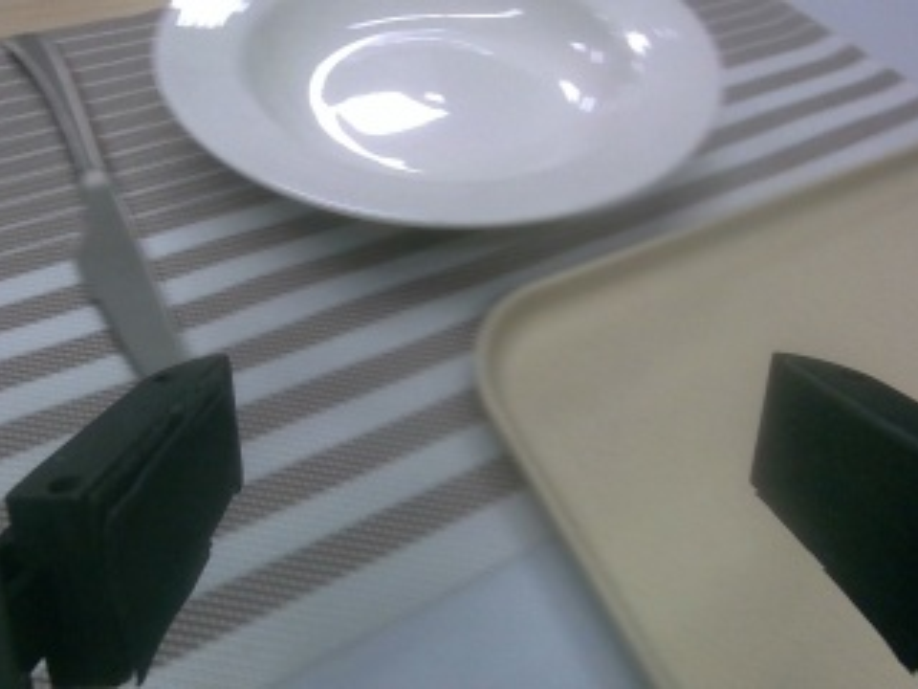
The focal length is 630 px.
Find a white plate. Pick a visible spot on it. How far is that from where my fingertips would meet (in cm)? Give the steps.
Where the fingertips would meet: pixel (489, 386), depth ≈ 11.4 cm
White plate: pixel (434, 113), depth ≈ 25.3 cm
Ahead = object depth − fingertip depth = 25.3 − 11.4 = 13.9 cm
Right of the fingertips ≈ -1.0 cm
Down from the fingertips ≈ -10.2 cm
Distance = √(ahead² + right² + down²) = √(13.9² + (-1.0)² + (-10.2)²) = 17.3 cm
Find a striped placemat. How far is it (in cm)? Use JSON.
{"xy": [382, 509], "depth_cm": 16.4}
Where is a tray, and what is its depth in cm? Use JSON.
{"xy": [876, 277], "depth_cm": 22.1}
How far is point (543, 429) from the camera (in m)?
0.18
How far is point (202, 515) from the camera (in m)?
0.08
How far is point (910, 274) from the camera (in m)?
0.22
